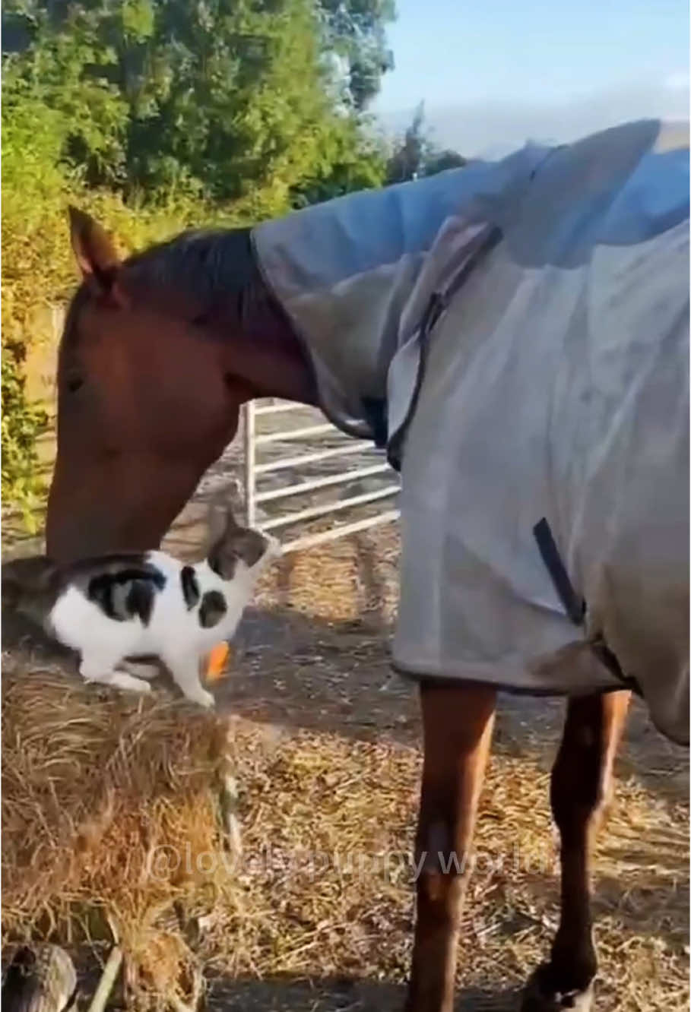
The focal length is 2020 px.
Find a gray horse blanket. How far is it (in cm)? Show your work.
Location: (521, 404)
Edges: (470, 166), (581, 692)
Apparent size = √((581 - 470)² + (692 - 166)²) = 538 px
Real size ≈ 95.0 cm
Distance from the camera = focal length · real size / apparent size = 2020 · 95.0 / 538 = 356.7 cm
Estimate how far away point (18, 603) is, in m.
3.911
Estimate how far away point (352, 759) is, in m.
4.889
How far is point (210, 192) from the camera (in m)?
4.141
